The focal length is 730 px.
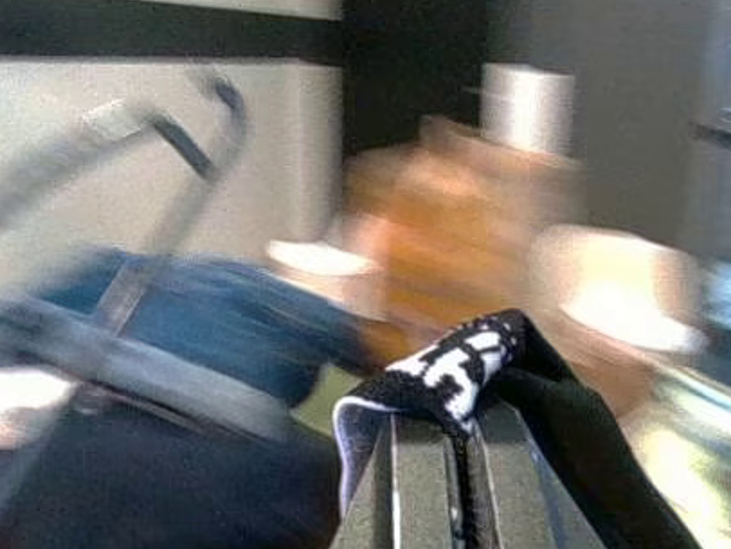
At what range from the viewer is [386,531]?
7.6 cm

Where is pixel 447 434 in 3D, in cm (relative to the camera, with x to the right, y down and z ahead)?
(1.0, 1.9, 8.7)

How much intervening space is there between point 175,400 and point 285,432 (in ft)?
0.234

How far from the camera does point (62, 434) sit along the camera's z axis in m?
0.448

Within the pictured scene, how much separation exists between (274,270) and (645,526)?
54.1cm

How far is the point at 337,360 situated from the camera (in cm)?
53.9

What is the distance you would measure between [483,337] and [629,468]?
3.0cm

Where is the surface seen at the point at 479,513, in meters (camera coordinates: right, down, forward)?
(0.012, 0.025, 0.076)

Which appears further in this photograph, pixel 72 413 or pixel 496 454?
pixel 72 413

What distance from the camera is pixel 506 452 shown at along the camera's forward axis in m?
0.083

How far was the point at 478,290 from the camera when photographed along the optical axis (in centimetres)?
60.0

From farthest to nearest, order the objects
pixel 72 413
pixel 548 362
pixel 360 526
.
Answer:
pixel 72 413 → pixel 548 362 → pixel 360 526

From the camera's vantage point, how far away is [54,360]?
47.8cm

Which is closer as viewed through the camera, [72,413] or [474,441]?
[474,441]

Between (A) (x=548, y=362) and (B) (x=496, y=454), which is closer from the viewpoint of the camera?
(B) (x=496, y=454)

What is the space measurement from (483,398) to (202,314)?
44.7 centimetres

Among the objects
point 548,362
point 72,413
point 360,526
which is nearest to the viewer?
point 360,526

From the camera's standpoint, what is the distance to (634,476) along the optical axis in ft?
0.352

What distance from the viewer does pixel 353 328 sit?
551 millimetres

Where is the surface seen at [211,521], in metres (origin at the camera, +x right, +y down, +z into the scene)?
(-0.089, 0.143, 0.420)

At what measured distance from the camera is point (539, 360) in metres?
0.115
